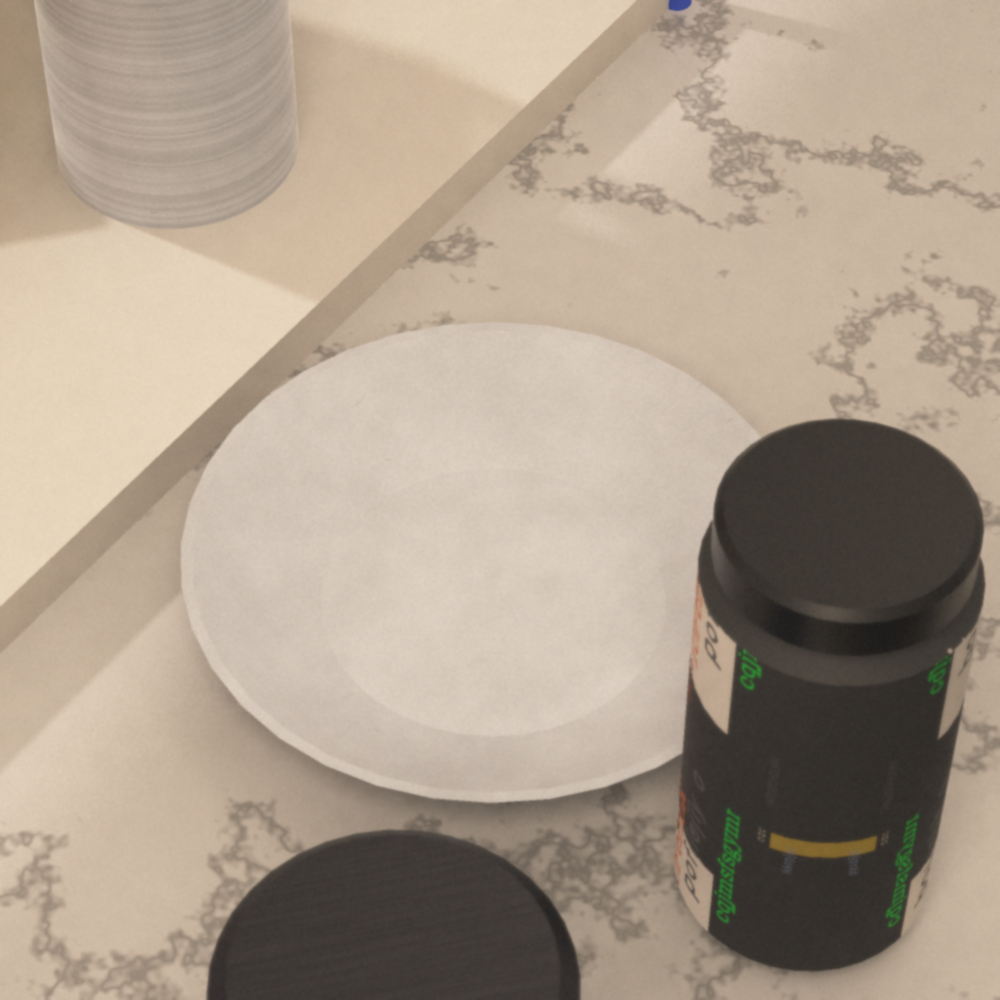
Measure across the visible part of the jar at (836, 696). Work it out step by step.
True size ≈ 6.1 cm
Opposite edges: (689, 668), (959, 720)
Size in pixels = √((959 - 689)² + (720 - 668)²) = 275 px
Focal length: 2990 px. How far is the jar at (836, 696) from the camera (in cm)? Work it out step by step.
Distance from the camera = focal length × true size / size in pixels = 2990 × 6.1 / 275 = 66.3 cm
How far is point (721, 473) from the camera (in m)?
0.797
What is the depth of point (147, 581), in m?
0.796
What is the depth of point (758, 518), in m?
0.630
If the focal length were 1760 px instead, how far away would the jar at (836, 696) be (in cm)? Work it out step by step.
Distance from the camera = focal length × true size / size in pixels = 1760 × 6.1 / 275 = 39.0 cm
